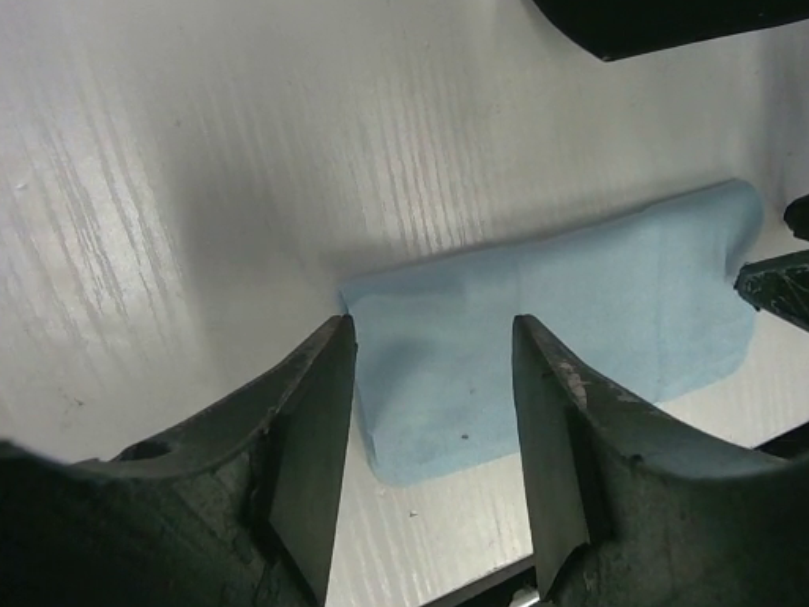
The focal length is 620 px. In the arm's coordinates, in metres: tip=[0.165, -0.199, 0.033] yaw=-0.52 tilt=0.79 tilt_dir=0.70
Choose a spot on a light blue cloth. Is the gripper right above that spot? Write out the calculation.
Light blue cloth: pixel (631, 289)
Where the gripper would land: (403, 306)
Gap right in the image: about 0.074 m
Gap up in the image: about -0.001 m
Image right, in the arm's axes = (cos(yaw), sin(yaw)) = (cos(-0.52), sin(-0.52)) = (0.868, -0.497)
Image up, in the arm's axes = (-sin(yaw), cos(yaw)) = (0.497, 0.868)
Move = gap right * image right + gap up * image up = 0.074 * (0.868, -0.497) + (-0.001) * (0.497, 0.868) = (0.064, -0.038) m
Goal = tip + move = (0.165, -0.199) + (0.064, -0.038) = (0.229, -0.237) m
Distance to move = sqrt(0.064^2 + (-0.038)^2) = 0.074 m
Lined up (within 0.02 m)? 0.074 >= 0.02, so no
